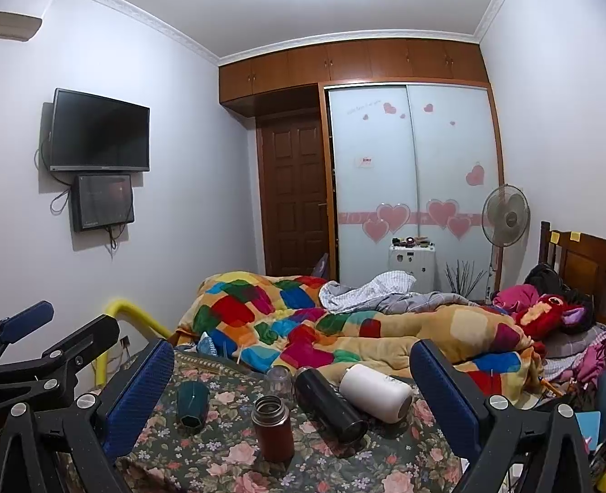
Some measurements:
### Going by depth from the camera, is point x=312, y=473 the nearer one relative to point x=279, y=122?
yes

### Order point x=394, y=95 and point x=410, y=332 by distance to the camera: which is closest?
point x=410, y=332

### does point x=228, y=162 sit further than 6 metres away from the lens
no

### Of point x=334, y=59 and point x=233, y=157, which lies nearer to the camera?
point x=334, y=59

